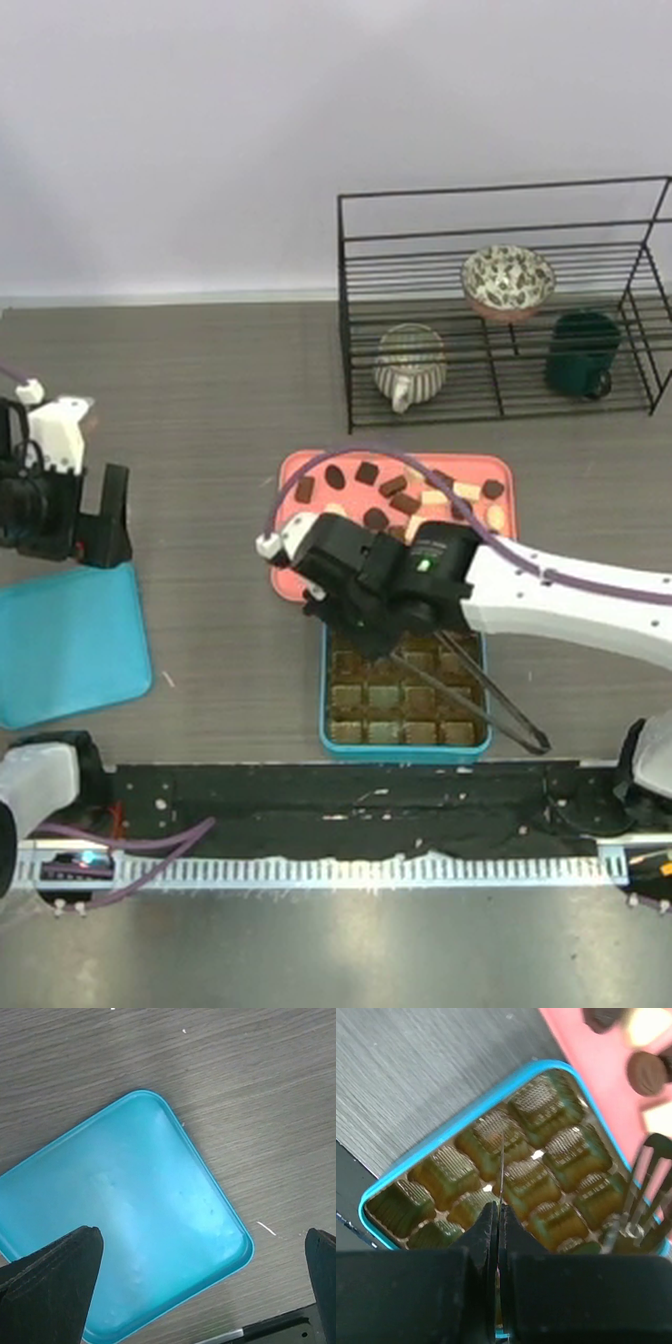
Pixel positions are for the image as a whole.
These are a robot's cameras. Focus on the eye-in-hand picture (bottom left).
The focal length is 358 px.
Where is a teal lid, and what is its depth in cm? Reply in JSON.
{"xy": [119, 1197], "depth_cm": 30.8}
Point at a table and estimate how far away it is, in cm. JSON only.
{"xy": [282, 1106], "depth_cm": 30.5}
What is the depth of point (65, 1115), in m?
0.283
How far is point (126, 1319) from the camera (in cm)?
34.5
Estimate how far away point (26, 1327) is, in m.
0.088
